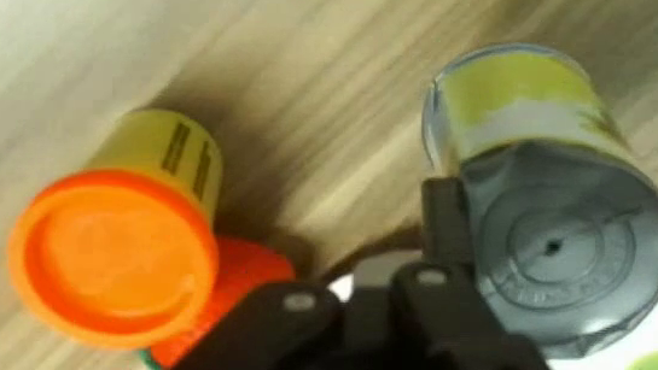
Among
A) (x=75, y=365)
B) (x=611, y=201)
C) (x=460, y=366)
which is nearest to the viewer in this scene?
(x=460, y=366)

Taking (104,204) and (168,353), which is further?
(168,353)

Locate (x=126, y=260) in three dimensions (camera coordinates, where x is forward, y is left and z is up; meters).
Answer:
(0.234, 0.051, -0.019)

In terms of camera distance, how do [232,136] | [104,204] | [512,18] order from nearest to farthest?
[104,204] < [512,18] < [232,136]

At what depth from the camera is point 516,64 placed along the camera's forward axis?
0.642ft

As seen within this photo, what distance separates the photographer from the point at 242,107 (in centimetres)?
26.6

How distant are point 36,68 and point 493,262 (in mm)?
161

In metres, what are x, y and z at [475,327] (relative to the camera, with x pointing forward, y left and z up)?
(0.114, -0.019, -0.018)

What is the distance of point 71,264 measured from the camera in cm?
23.6

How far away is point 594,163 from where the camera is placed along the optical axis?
154 mm

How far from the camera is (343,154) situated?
0.893 ft

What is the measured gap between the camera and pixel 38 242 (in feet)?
0.761

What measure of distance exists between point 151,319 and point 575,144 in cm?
13.1

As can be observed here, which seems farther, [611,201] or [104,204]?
[104,204]

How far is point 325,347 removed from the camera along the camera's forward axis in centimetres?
11.6

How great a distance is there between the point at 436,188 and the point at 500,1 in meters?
0.102

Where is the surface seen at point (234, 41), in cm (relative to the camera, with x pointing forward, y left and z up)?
(25.5, 2.7, 4.1)

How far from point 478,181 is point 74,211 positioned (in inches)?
4.44

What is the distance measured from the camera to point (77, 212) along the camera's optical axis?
0.743ft

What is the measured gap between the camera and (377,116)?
26.4 centimetres

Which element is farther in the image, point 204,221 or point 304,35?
point 304,35

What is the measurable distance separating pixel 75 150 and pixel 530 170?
0.544 ft

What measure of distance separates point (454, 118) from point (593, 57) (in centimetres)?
8.4
